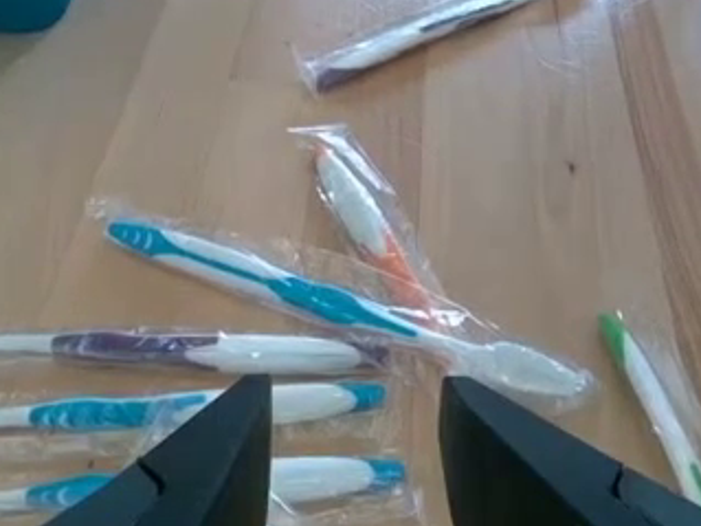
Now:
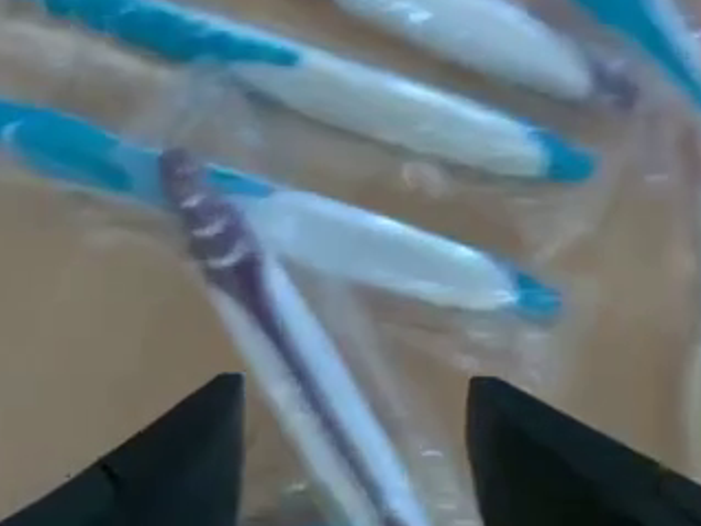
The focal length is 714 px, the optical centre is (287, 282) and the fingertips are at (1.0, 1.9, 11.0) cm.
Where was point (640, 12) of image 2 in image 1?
[361, 312]
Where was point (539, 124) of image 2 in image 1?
[344, 382]
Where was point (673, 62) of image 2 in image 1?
[393, 326]
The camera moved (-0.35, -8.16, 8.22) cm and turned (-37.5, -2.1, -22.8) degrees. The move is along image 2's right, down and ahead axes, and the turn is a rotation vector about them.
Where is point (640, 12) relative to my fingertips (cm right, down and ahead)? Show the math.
In image 1: (361, 312)
Lens distortion: small
Without the rotation = (361, 312) rotated by (37.5, 2.1, 22.8) degrees = (492, -162)
Shift in y = -162 − 12 = -174 px
Pixels from centre = -162 − 282 = -444 px
Depth = (focal length × move down − pixels from centre × move ahead) ÷ shift = (714 × (-8.16) − (-444) × 8.22) ÷ (-174) = (-5826.24 − (-3649.68)) ÷ (-174) = -2176.56 ÷ (-174) = 12.5 cm
Right of the camera = (x − centre x) × depth ÷ focal length = (640 − 287) × 12.5 ÷ 714 = 6.2 cm
Down from the camera = (y − centre y) × depth ÷ focal length = (12 − 282) × 12.5 ÷ 714 = -4.7 cm
Offset = (right, down, depth) − fingertips = (6.2, -4.7, 12.5) − (1.0, 1.9, 11.0) = (5.2, -6.6, 1.5) cm
Between the fingers? no
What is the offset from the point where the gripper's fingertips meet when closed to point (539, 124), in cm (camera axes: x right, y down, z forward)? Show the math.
In image 1: (344, 382)
Lens distortion: small
Without the rotation = (344, 382) rotated by (37.5, 2.1, 22.8) degrees = (434, -84)
Shift in y = -84 − 124 = -208 px
Pixels from centre = -84 − 282 = -366 px
Depth = (focal length × move down − pixels from centre × move ahead) ÷ shift = (714 × (-8.16) − (-366) × 8.22) ÷ (-208) = (-5826.24 − (-3008.52)) ÷ (-208) = -2817.72 ÷ (-208) = 13.5 cm
Right of the camera = (x − centre x) × depth ÷ focal length = (539 − 287) × 13.5 ÷ 714 = 4.8 cm
Down from the camera = (y − centre y) × depth ÷ focal length = (124 − 282) × 13.5 ÷ 714 = -3.0 cm
Offset = (right, down, depth) − fingertips = (4.8, -3.0, 13.5) − (1.0, 1.9, 11.0) = (3.8, -4.9, 2.5) cm
Between the fingers? no
